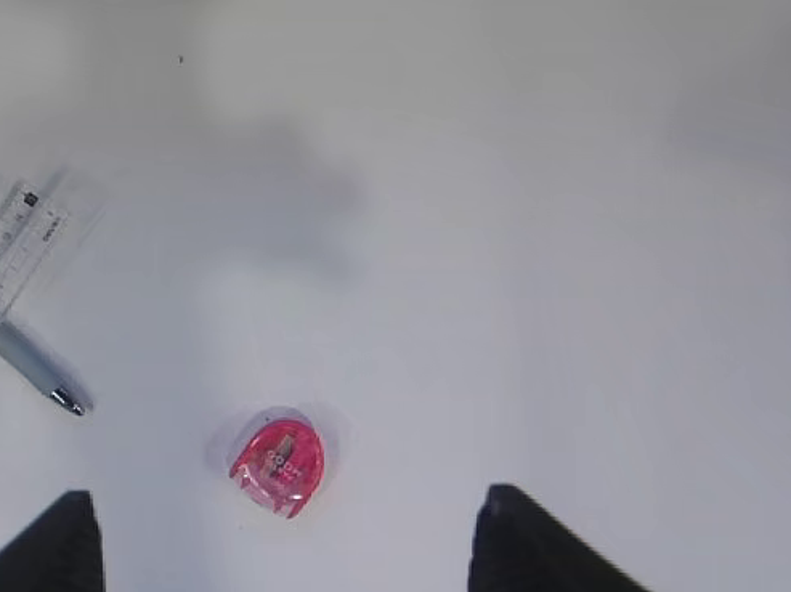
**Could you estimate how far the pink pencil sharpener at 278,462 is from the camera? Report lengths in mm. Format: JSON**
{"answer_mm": 350}

